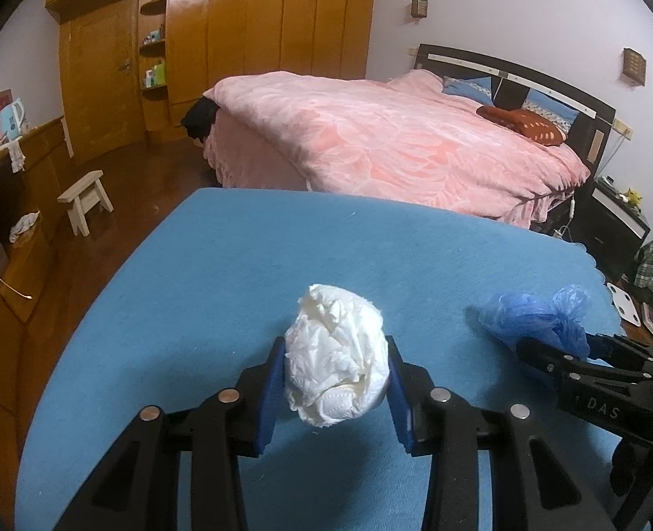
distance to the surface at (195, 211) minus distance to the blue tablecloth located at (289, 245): 40 millimetres
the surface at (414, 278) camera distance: 225 millimetres
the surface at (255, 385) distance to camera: 81 millimetres
